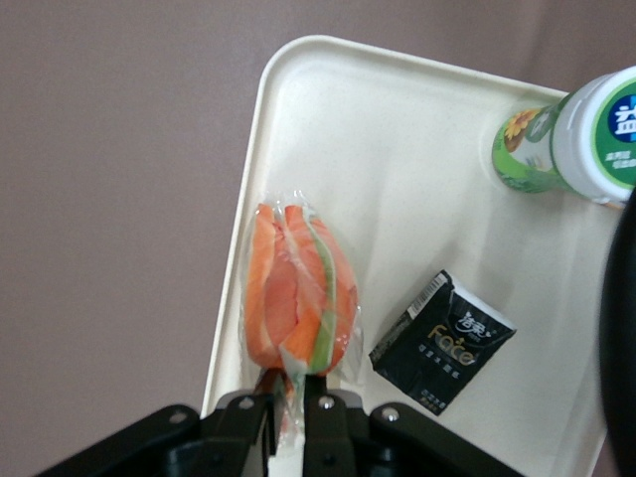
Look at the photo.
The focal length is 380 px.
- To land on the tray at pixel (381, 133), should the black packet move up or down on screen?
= up
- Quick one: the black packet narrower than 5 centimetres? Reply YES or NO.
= NO
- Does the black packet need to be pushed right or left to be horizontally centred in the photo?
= left
